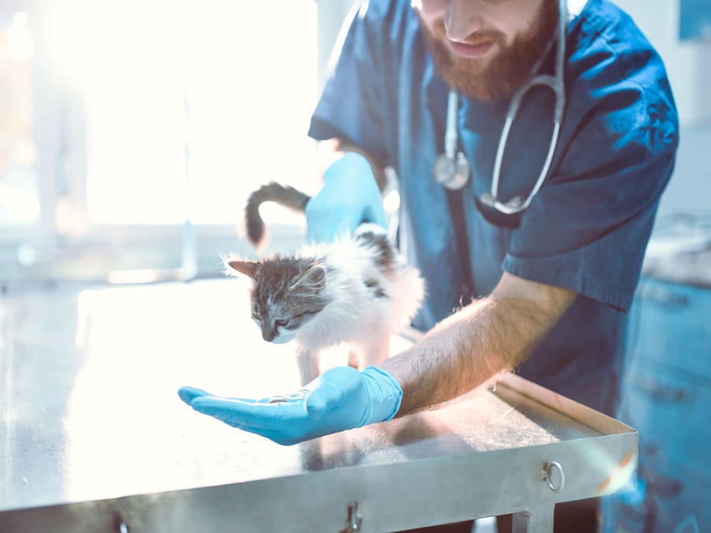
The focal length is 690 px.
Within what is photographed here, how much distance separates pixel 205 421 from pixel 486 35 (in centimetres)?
52

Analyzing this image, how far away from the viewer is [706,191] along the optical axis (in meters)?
2.11

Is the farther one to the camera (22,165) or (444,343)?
(22,165)

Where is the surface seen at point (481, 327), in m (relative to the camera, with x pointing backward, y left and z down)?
(-0.77, -0.14, 0.07)

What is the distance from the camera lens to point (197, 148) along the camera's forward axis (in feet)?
3.18

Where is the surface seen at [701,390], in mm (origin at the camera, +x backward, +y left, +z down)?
(-1686, -842, 302)

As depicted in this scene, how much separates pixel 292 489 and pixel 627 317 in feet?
1.80

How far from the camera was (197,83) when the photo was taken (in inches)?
38.6

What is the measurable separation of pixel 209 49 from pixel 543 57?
1.59 ft

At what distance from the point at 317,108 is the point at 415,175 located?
18 cm

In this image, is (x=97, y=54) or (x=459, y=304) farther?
(x=97, y=54)

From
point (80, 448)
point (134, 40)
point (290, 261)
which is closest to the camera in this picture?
point (80, 448)

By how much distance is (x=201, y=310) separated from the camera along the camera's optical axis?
119cm

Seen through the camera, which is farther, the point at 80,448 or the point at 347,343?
the point at 347,343

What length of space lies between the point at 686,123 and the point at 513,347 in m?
1.51

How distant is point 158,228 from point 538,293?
2.06 feet

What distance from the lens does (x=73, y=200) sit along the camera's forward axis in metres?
1.26

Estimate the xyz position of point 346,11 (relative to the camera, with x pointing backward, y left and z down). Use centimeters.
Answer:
(-102, 1, -38)

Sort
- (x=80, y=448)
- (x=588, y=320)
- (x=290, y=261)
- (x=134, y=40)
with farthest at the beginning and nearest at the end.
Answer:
(x=134, y=40) → (x=588, y=320) → (x=290, y=261) → (x=80, y=448)

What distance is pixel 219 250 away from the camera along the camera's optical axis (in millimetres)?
910

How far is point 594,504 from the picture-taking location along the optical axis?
0.92m

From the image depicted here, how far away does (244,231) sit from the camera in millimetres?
921

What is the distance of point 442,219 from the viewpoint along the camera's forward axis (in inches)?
37.5
